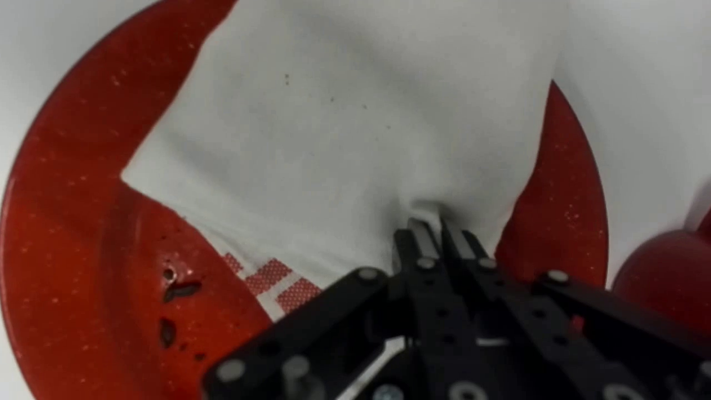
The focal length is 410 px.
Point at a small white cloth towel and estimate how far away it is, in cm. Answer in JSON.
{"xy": [334, 139], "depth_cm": 17.2}
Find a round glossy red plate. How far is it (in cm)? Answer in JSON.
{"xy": [61, 222], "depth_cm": 15.9}
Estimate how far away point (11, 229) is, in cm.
15.1
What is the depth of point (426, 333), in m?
0.091
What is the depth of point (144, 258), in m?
0.181
